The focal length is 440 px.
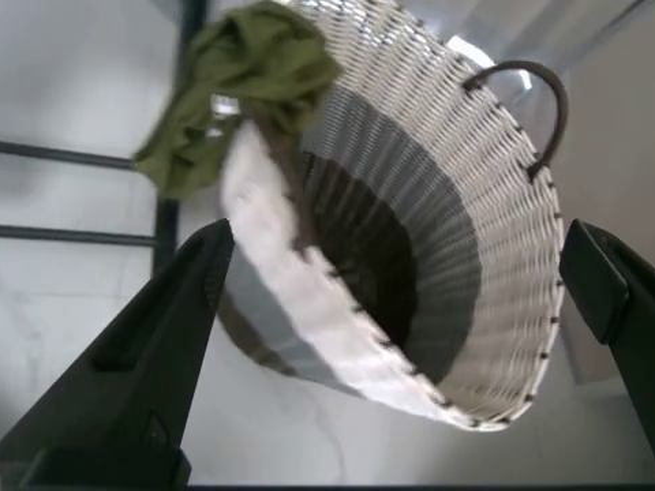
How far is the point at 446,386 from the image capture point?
514 millimetres

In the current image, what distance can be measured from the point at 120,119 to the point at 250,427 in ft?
1.947

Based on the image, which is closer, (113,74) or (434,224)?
(434,224)

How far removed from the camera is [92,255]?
0.739 metres

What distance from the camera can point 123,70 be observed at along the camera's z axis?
2.863 feet

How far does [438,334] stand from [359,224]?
30.1cm

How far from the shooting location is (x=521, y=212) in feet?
1.740

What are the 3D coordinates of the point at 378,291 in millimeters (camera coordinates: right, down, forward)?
(101, 87, 847)

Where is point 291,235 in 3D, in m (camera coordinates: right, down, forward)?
(-0.031, -0.009, 0.398)

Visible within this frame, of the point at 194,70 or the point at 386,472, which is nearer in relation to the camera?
the point at 194,70

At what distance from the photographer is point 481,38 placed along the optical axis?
1244mm

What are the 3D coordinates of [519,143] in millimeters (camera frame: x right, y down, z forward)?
(233, -124, 516)

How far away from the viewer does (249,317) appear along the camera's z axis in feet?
1.977

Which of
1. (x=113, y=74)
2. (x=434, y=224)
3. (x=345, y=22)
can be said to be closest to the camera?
(x=345, y=22)

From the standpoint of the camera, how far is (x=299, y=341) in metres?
0.506

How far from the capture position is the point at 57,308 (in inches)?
27.43

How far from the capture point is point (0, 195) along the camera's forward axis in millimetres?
723

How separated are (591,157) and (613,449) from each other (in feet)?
2.282

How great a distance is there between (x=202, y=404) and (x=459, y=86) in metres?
0.607

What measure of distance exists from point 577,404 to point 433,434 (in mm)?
408

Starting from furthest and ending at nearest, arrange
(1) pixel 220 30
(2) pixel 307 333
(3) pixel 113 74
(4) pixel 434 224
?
(3) pixel 113 74 > (4) pixel 434 224 > (2) pixel 307 333 > (1) pixel 220 30

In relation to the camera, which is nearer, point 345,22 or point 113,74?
point 345,22

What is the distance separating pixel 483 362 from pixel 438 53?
1.258 feet
